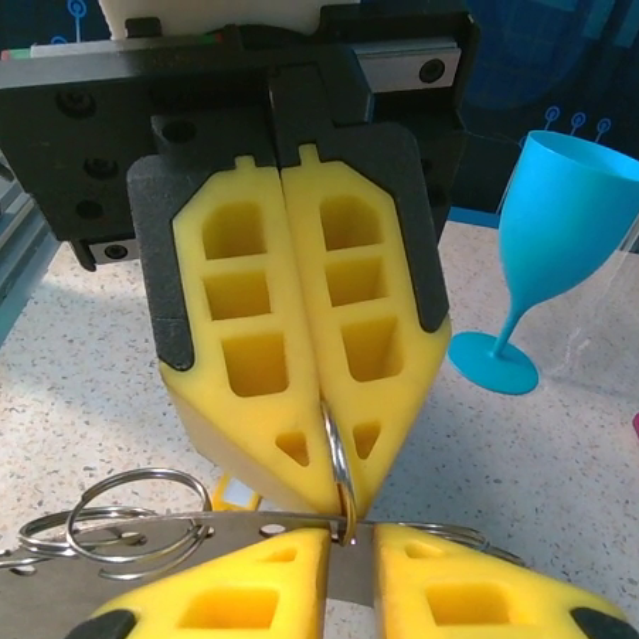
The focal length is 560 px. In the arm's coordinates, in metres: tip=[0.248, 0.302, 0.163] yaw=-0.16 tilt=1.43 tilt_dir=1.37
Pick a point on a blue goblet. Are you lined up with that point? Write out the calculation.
Blue goblet: pixel (574, 197)
Spot straight below the gripper: below the image
Gap right in the image ≈ 0.135 m
Gap up in the image ≈ 0.253 m
Image right, in the arm's axes = (cos(yaw), sin(yaw)) = (cos(-0.16), sin(-0.16)) = (0.987, -0.159)
Image up, in the arm's axes = (-sin(yaw), cos(yaw)) = (0.159, 0.987)
Move = gap right × image right + gap up × image up = 0.135 × (0.987, -0.159) + 0.253 × (0.159, 0.987) = (0.173, 0.228) m
Goal = tip + move = (0.248, 0.302) + (0.173, 0.228) = (0.421, 0.530) m
Distance to move = √(0.173² + 0.228²) = 0.286 m
Lined up (within 0.02 m)? 0.286 ≥ 0.02, so no
